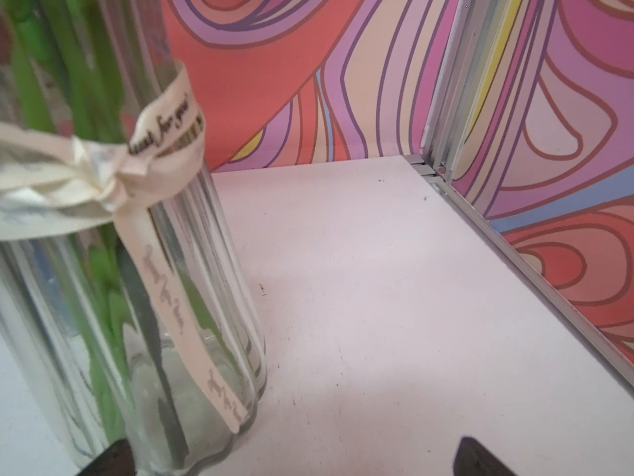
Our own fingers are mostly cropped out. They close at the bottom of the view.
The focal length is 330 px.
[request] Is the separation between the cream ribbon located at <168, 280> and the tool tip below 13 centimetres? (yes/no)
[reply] Yes.
